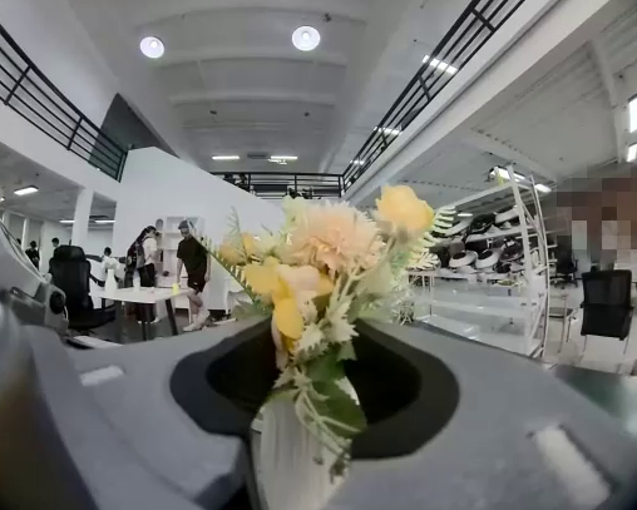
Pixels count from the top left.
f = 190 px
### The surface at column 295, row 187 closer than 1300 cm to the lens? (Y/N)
Y

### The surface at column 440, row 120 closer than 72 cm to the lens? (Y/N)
N

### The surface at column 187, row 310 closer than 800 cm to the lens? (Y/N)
Y

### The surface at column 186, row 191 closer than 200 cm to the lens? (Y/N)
N

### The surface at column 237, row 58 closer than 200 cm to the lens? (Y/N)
N

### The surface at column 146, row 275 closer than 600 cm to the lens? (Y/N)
Y

